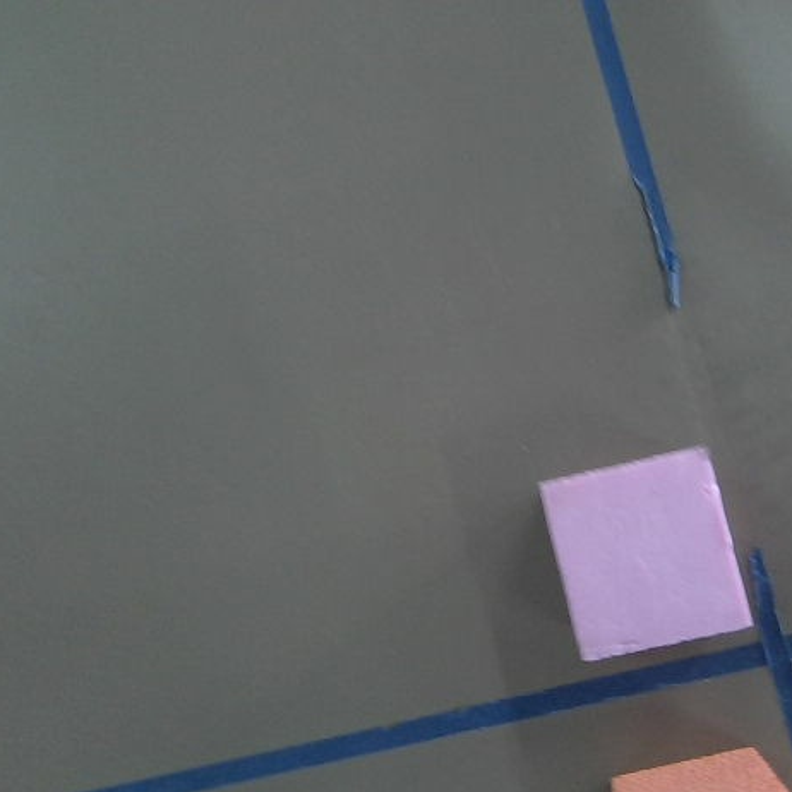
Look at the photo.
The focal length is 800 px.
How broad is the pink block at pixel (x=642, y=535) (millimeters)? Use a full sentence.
The pink block at pixel (x=642, y=535) has a width of 65 millimeters.
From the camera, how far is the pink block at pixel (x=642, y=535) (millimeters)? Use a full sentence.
Relative to the camera, the pink block at pixel (x=642, y=535) sits at a depth of 308 millimeters.
